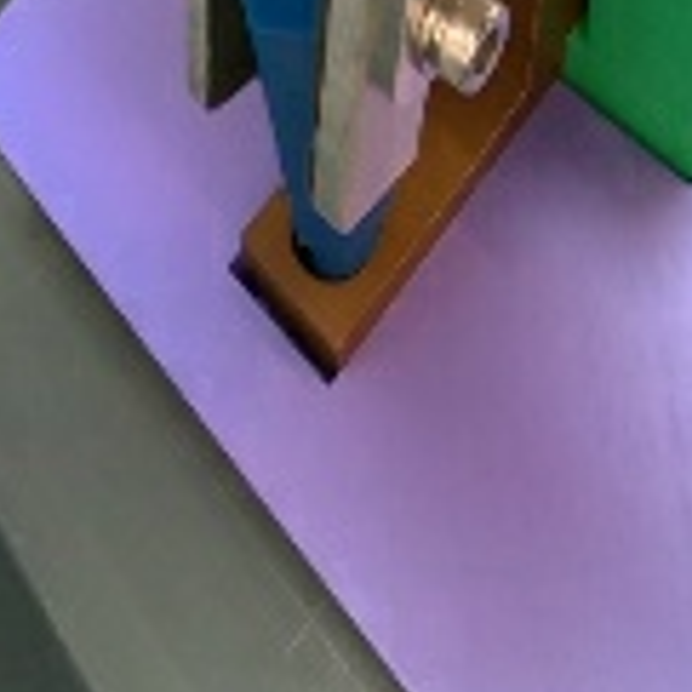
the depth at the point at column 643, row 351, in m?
0.187m
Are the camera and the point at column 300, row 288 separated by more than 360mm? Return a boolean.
false
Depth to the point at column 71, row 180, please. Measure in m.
0.222m
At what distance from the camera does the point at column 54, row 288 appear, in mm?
276mm
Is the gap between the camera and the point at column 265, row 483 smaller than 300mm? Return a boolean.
true
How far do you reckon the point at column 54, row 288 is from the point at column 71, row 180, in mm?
61mm
